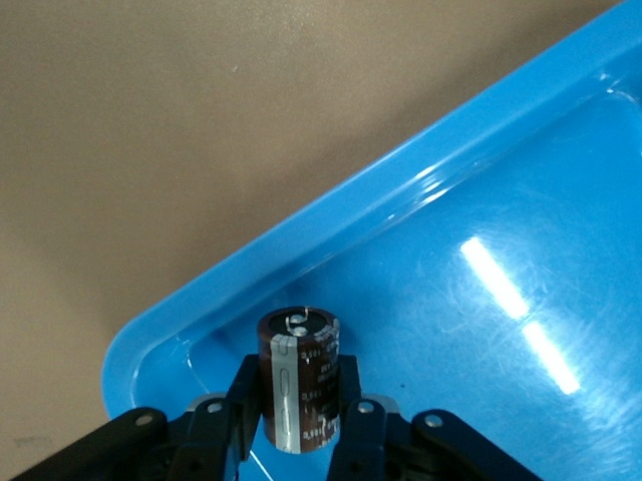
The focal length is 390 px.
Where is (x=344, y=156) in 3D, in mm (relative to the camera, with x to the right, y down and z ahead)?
(8, -36, 159)

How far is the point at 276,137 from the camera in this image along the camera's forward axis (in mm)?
160

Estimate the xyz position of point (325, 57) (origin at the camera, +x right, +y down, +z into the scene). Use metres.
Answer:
(0.000, -0.074, 0.153)

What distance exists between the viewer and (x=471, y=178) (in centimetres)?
15.4

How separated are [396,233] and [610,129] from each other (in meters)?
0.090

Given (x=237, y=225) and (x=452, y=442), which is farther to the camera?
(x=237, y=225)

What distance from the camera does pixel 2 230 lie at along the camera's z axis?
177 mm

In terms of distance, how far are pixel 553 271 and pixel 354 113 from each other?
103 millimetres

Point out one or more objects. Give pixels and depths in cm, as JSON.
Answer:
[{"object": "dark brown electrolytic capacitor", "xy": [298, 377], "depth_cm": 13.3}]

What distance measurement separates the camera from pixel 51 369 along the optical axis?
187 mm

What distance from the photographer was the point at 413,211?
6.21 inches

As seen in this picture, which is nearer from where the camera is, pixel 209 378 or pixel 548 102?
pixel 548 102

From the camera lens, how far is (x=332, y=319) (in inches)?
5.61

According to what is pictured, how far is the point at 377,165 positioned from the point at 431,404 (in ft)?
0.363

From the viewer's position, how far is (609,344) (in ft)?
0.529

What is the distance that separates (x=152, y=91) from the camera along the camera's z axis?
0.161 meters

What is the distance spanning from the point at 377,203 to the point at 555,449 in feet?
0.463
